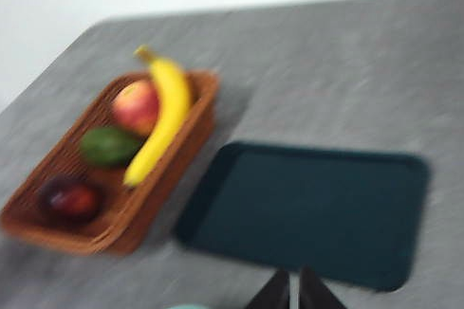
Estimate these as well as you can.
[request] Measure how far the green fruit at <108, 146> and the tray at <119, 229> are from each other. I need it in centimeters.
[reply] Approx. 15.1 cm.
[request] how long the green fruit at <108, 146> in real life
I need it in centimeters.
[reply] Approx. 7.4 cm.
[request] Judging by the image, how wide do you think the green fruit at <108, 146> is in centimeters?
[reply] Approx. 5.2 cm.
